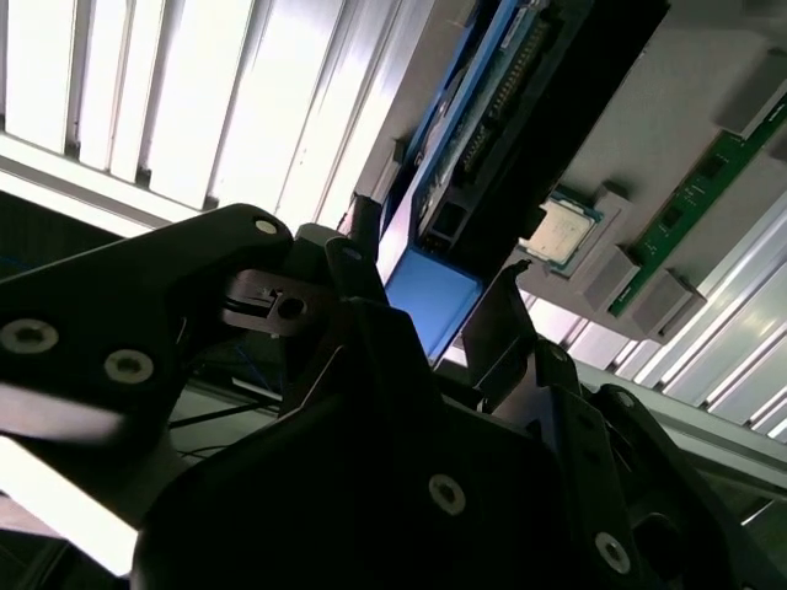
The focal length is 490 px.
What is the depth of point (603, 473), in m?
0.081
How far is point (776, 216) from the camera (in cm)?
26.7
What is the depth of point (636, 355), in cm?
32.0
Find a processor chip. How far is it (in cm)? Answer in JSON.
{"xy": [567, 226], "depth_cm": 25.7}
